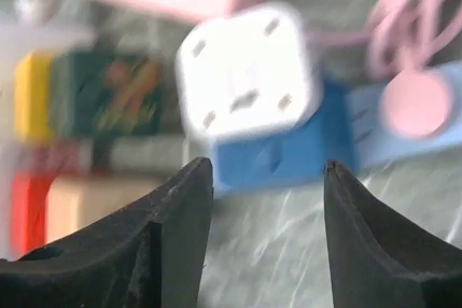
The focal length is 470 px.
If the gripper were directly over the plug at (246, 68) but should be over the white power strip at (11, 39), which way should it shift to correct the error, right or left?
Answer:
left
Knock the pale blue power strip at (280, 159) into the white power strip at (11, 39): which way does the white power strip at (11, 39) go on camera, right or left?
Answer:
left
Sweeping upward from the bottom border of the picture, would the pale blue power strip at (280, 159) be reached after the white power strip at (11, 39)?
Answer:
no
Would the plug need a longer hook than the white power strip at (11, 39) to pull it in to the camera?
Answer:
no
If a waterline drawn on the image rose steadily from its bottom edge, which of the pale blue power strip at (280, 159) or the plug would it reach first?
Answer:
the pale blue power strip
